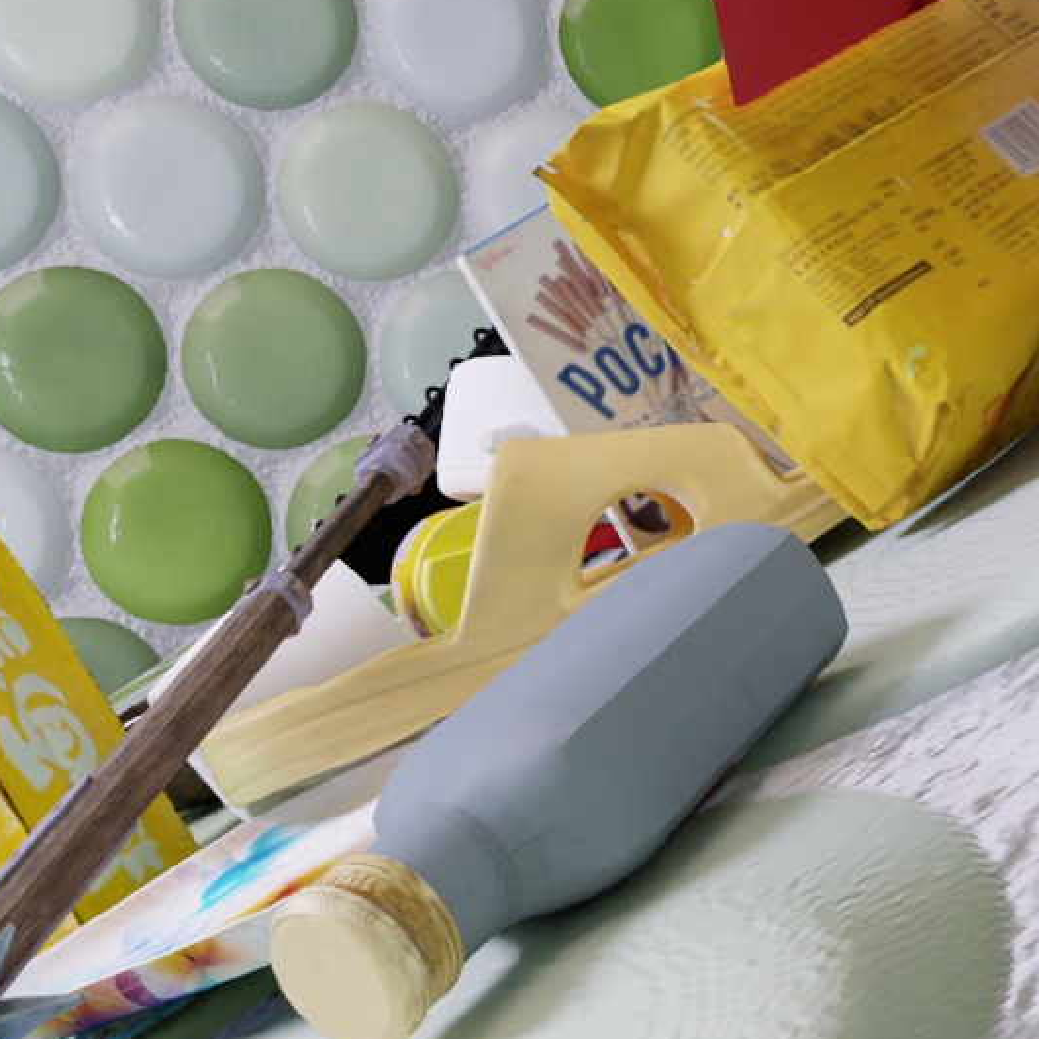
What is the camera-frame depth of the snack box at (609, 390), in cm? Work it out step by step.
Opposite edges: (492, 237), (674, 536)
True size parallel to the image plane ≈ 13.2 cm
Size in the image = sqrt((674 - 492)^2 + (536 - 237)^2) = 350 px
Focal length ≈ 1800 px
Depth = focal length * true size / size in the image = 1800 * 13.2 / 350 = 67.9 cm
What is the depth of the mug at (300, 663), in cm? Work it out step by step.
Opposite edges: (172, 792), (398, 619)
True size parallel to the image plane ≈ 11.2 cm
Size in the image = sqrt((398 - 172)^2 + (792 - 619)^2) = 285 px
Depth = focal length * true size / size in the image = 1800 * 11.2 / 285 = 70.7 cm
